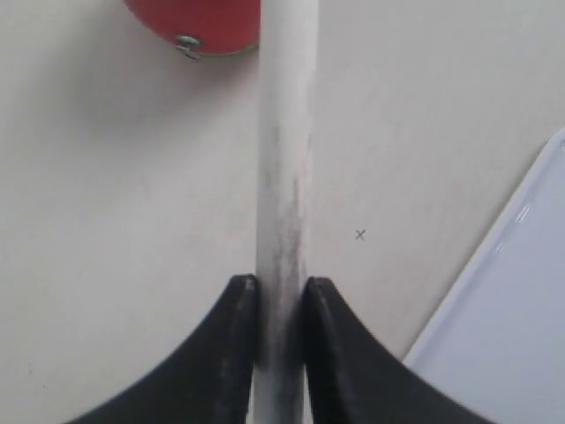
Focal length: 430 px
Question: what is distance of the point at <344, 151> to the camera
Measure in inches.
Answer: ~13.2 inches

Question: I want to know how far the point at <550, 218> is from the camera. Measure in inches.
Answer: ~12.3 inches

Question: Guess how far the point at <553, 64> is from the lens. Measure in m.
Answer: ~0.326 metres

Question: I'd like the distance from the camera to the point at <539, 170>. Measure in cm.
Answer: ~31.4 centimetres

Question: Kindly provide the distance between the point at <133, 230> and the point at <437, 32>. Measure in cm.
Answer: ~28.2 centimetres

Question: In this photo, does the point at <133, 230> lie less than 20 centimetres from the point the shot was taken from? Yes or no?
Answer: no

